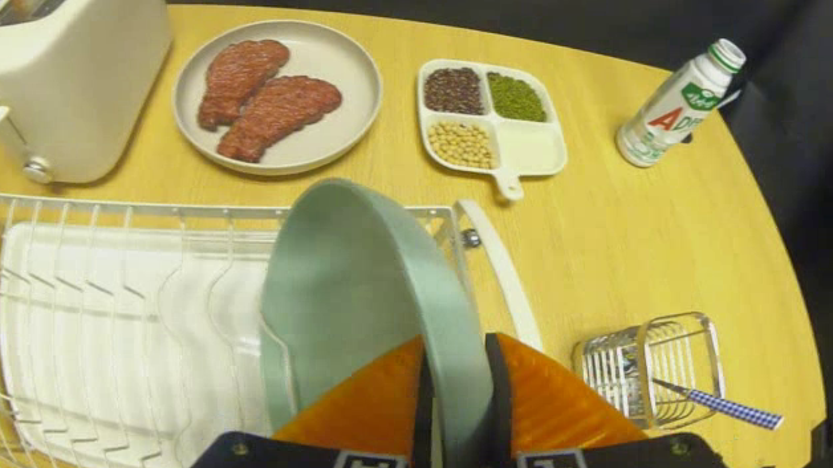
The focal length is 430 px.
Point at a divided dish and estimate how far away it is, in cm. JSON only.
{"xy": [491, 121], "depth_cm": 44.5}
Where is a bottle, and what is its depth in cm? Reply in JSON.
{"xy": [679, 106], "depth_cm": 41.9}
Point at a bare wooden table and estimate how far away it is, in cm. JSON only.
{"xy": [617, 247], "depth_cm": 42.0}
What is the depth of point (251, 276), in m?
0.28
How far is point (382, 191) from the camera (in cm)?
37.6
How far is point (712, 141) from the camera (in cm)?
61.0
